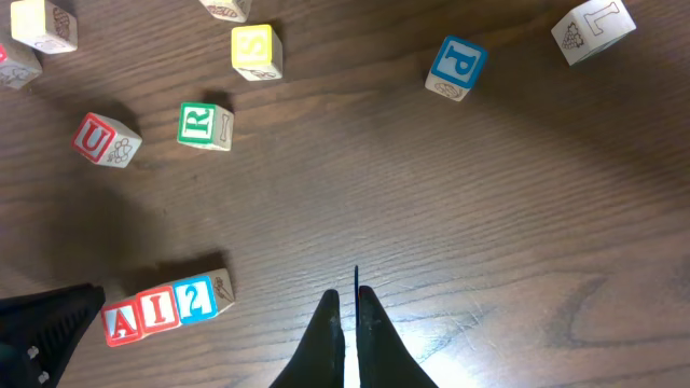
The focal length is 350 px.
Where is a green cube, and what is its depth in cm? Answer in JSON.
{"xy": [205, 133], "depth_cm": 25.2}
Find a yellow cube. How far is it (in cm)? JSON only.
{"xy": [257, 46], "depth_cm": 25.0}
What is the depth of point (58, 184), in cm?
29.8
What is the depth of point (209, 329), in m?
0.28
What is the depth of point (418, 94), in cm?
26.7
